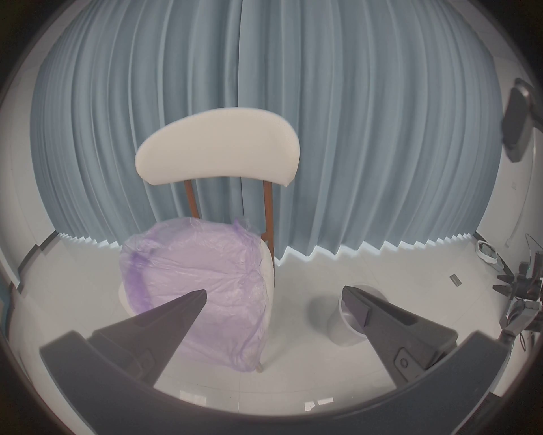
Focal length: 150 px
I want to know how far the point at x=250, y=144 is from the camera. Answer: Approximately 311 mm
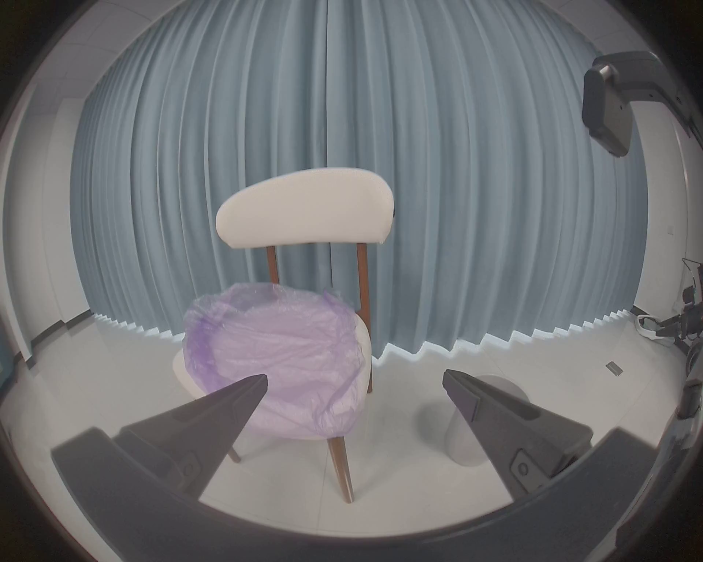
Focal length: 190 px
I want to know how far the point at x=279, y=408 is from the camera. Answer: Approximately 220 mm
